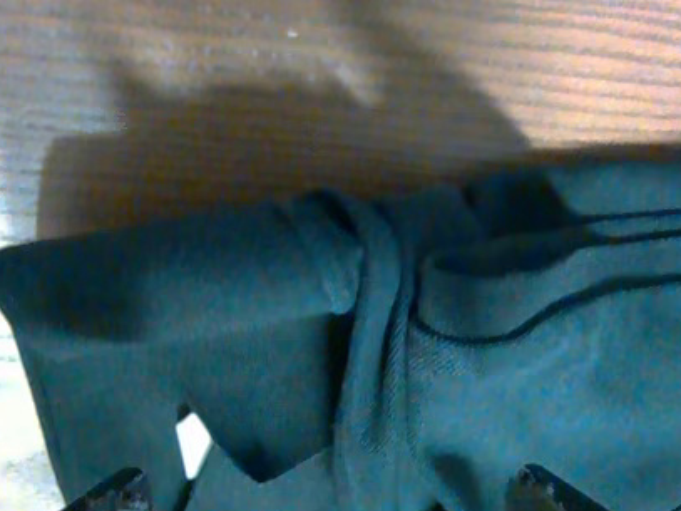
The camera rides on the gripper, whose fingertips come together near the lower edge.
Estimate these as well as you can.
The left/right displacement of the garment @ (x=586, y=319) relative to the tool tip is 6.9 cm to the right.
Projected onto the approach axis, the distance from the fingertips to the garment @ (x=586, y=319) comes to 5.8 cm.
